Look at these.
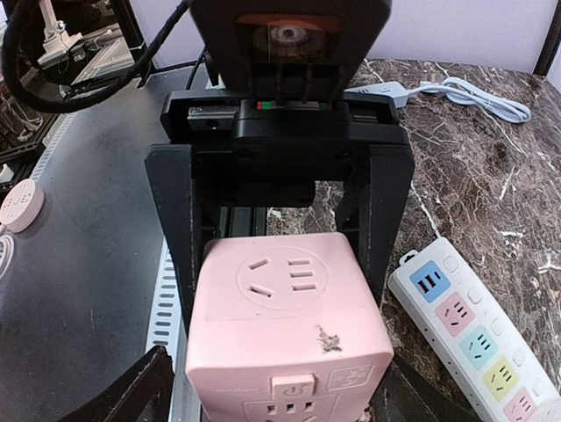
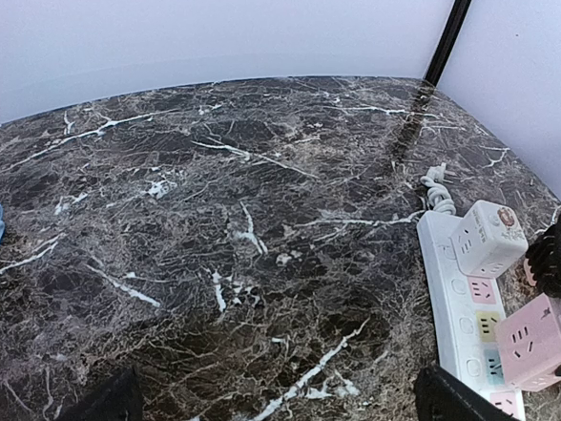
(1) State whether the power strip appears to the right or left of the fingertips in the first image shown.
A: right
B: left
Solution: A
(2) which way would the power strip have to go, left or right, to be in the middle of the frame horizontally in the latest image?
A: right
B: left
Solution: B
